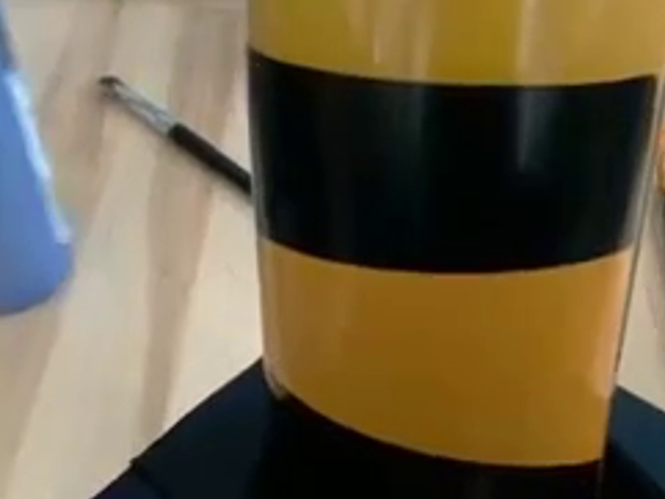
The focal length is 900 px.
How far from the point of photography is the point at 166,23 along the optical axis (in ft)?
1.519

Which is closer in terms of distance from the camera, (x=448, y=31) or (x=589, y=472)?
(x=448, y=31)

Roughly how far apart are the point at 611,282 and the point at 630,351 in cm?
27.9

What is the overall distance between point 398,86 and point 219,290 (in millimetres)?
293

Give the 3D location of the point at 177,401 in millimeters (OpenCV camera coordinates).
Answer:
(-54, 53, 316)

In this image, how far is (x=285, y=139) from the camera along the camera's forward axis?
6.9 cm

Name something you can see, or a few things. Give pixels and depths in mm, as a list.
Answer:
- ochre bottle (470, 227): 65 mm

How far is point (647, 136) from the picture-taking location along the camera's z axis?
6.8cm

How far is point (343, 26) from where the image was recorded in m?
0.062

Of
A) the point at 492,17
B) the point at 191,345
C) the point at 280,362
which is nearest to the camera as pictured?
the point at 492,17

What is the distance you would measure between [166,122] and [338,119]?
35.5cm

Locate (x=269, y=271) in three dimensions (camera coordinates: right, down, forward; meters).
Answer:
(-0.005, 0.002, 0.077)

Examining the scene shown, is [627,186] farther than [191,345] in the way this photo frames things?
No

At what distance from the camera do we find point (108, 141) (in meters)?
0.404

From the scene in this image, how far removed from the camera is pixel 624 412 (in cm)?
8.6

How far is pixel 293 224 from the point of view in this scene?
71 millimetres

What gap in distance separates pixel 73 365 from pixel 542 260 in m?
0.284

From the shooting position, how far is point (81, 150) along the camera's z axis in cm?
40.1
